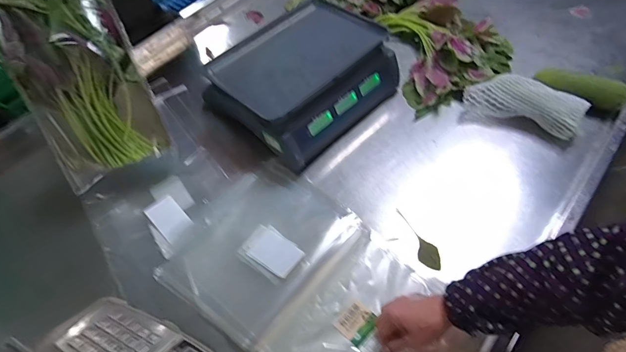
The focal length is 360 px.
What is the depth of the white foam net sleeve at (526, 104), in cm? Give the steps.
Edges: (465, 87), (581, 123)
Real span ≈ 24.5 cm
Span in the image = sqrt((581 - 465)^2 + (123 - 87)^2) = 121 px
Depth = focal length * real span / span in the image = 360 * 24.5 / 121 = 72.9 cm
